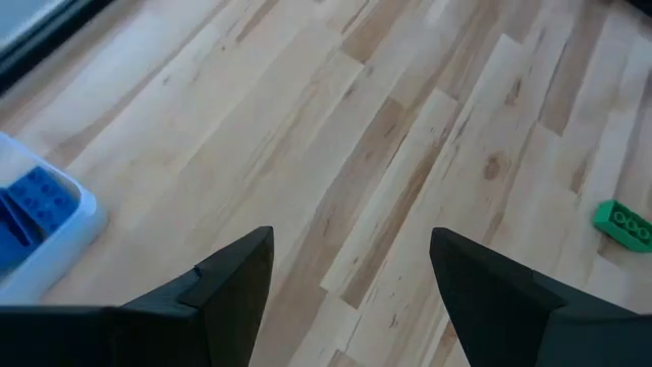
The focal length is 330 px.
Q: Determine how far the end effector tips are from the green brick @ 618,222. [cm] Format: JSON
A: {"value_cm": 41.8}
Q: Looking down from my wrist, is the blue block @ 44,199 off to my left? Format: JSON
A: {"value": true}
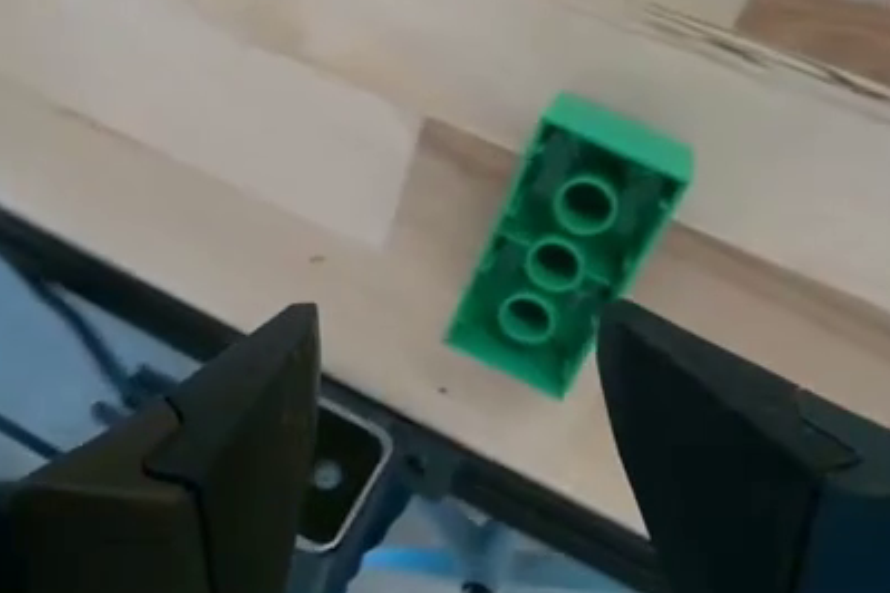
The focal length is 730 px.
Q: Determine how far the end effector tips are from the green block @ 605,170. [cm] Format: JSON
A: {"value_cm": 5.5}
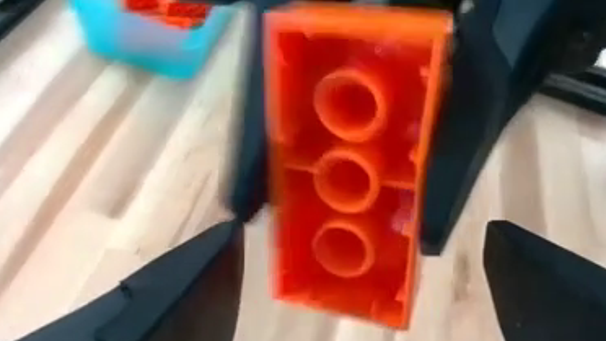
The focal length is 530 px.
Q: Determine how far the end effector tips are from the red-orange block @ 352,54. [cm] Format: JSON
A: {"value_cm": 4.0}
